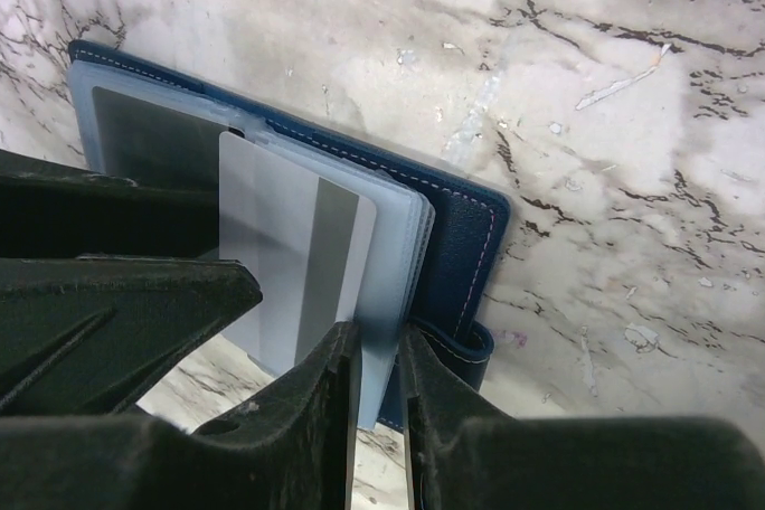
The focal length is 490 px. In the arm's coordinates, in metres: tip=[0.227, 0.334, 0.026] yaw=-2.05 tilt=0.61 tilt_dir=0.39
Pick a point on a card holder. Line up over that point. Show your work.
Card holder: pixel (473, 209)
Spot straight below the gripper: (379, 330)
Gap right in the image: about 0.024 m
Gap up in the image: about 0.041 m
Image right, in the arm's axes = (cos(yaw), sin(yaw)) = (cos(-2.05), sin(-2.05)) = (-0.461, -0.887)
Image up, in the arm's axes = (-sin(yaw), cos(yaw)) = (0.887, -0.461)
Move = gap right * image right + gap up * image up = 0.024 * (-0.461, -0.887) + 0.041 * (0.887, -0.461) = (0.025, -0.040) m
New position = tip + move = (0.227, 0.334) + (0.025, -0.040) = (0.252, 0.294) m
Length of the move = sqrt(0.025^2 + (-0.040)^2) = 0.047 m
Lined up to begin with (within 0.02 m)? 0.047 >= 0.02, so no
